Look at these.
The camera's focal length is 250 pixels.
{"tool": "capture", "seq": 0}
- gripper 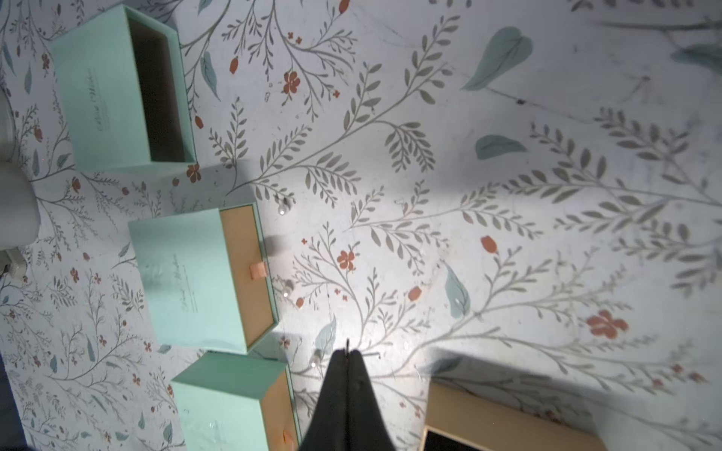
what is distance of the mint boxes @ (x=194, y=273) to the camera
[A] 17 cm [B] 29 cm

A

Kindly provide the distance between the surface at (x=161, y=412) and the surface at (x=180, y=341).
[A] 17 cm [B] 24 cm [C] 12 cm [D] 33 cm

A

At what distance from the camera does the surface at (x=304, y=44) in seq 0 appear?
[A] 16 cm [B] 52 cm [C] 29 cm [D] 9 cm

A

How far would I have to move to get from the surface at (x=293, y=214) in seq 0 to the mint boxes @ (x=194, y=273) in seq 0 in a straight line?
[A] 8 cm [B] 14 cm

A

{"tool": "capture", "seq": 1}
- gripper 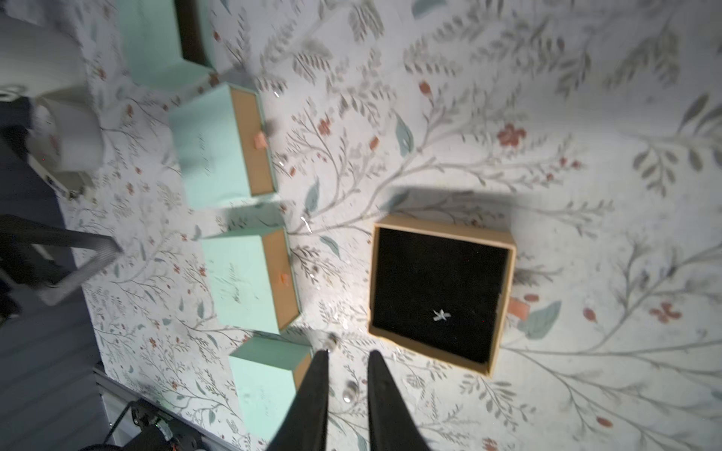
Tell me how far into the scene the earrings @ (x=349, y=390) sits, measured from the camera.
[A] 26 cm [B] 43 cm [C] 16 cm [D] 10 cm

A

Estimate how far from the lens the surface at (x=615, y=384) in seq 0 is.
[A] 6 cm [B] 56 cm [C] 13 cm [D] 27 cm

C

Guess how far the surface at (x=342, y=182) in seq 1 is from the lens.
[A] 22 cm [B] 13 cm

A

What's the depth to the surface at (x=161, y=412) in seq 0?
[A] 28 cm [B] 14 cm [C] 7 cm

A

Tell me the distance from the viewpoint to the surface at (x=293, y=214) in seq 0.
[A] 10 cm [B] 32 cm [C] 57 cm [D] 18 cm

D

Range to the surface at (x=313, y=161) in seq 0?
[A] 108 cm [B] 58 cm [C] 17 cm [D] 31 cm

C

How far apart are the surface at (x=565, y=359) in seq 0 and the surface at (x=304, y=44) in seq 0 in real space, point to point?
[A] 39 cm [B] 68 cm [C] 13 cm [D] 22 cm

D

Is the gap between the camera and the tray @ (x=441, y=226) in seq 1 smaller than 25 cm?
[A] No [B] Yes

B

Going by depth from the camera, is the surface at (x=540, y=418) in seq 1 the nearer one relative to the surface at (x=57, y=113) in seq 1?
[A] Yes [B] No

A

